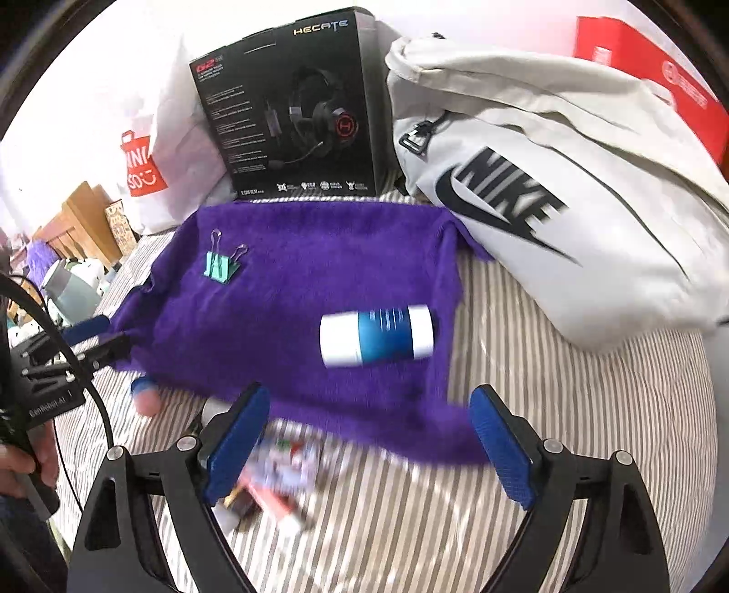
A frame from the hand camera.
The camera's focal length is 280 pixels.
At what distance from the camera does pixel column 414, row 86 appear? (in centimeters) I'd say 18.8 cm.
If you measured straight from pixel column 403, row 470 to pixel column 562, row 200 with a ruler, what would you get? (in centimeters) That's roughly 21.0 cm.
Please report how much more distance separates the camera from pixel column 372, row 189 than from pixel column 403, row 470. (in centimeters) Looks like 15.9 cm.
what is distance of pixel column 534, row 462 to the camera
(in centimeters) I'd say 6.1 cm.
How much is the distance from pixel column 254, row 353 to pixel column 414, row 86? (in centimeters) The distance is about 27.3 cm.
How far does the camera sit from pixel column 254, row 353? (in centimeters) It's 22.2 cm away.
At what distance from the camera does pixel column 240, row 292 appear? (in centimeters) Around 26.1 cm.
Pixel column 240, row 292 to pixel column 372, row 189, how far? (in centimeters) I'd say 19.6 cm.
